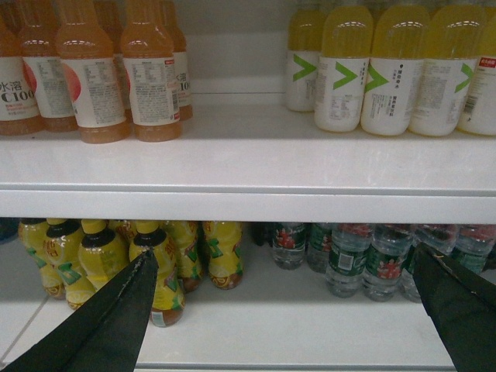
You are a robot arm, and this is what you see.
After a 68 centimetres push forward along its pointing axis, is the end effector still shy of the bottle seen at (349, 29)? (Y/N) N
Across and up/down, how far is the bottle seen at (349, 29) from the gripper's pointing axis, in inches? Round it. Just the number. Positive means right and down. (4, -2)
